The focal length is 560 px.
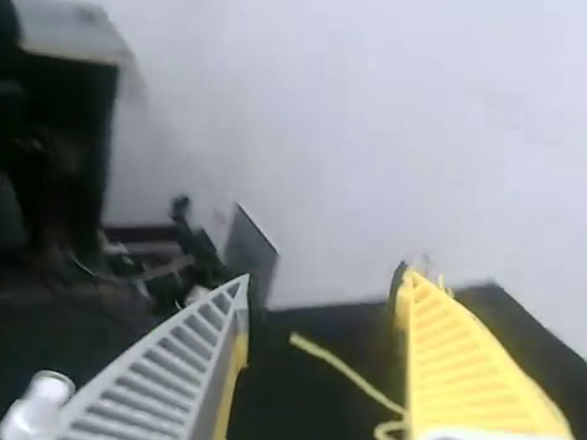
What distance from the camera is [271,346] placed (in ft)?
2.002

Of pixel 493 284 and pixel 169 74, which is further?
pixel 169 74

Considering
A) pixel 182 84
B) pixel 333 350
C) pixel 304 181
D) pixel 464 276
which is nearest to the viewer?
pixel 333 350

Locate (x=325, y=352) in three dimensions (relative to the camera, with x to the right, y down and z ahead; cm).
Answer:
(3.5, 14.4, 62.1)

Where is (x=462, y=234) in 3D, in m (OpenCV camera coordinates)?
(0.266, 0.022, 0.880)

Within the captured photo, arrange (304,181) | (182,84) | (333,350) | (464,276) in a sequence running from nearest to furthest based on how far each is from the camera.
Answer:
(333,350), (464,276), (304,181), (182,84)

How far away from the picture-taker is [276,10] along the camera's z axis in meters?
1.298

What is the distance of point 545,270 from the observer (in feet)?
2.495

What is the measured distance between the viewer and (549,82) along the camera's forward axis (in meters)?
0.725

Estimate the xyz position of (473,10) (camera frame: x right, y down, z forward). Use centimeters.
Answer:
(26.9, -31.2, 81.4)

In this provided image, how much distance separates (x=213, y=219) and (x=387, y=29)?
0.865 m

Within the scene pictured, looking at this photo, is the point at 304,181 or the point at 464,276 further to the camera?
the point at 304,181

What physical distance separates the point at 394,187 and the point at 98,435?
945 mm

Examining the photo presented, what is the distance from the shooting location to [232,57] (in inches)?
58.89

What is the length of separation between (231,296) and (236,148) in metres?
1.423

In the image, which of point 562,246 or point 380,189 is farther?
point 380,189

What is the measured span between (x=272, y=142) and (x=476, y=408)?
1.290m

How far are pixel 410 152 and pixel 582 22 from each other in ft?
1.140

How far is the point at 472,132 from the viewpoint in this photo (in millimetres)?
840

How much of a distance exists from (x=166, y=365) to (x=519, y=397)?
57 millimetres

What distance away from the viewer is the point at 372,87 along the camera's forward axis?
1028 millimetres

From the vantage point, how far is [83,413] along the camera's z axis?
3.36 inches

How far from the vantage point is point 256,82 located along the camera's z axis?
140.1 centimetres
